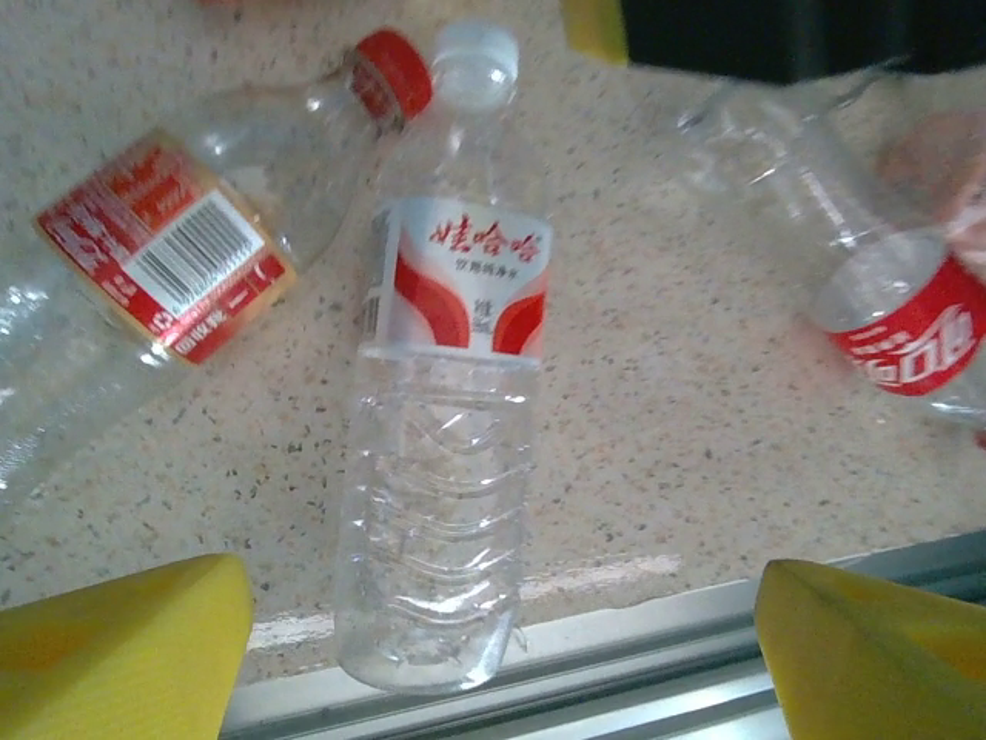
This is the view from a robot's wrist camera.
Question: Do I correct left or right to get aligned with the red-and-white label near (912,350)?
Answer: Confirmed: right.

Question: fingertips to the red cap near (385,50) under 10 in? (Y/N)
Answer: Y.

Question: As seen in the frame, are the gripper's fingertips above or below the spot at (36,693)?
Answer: In the frame, the gripper's fingertips are above the spot at (36,693).

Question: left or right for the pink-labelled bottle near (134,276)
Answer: Left, I think.

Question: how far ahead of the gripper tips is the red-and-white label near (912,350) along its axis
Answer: Approximately 16.8 cm.

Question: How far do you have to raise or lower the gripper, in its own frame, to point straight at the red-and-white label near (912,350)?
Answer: In gripper coordinates, the vertical correction needed to align with the red-and-white label near (912,350) is 3.6 cm down.

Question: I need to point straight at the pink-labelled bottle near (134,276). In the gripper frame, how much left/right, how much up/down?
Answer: Go 10.0 cm to the left and 2.2 cm up.

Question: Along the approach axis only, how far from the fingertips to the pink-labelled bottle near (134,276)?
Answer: Around 8.7 cm to go.

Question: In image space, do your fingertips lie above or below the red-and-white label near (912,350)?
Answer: The fingertips appear below the red-and-white label near (912,350) in the camera image.

